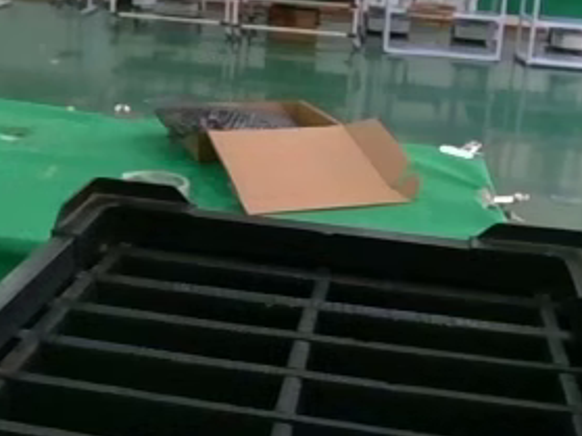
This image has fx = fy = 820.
1. Pixel (x=82, y=84) closer than 610 centimeters to the lens?
Yes.
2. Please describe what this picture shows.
A black crate with slats is in the foreground, with an open cardboard box on a green surface behind it and metal racks standing on a shiny floor in the background.
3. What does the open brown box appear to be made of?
Cardboard
4. Based on this photo, what's the distance between pixel (x=176, y=343) and the point seen at (x=307, y=391)?
Approx. 8.6 centimeters.
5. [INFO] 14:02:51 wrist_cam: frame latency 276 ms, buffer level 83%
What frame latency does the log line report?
276 ms
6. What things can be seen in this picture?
Black slatted crate, open cardboard box, clear ring, green surface, metal racks
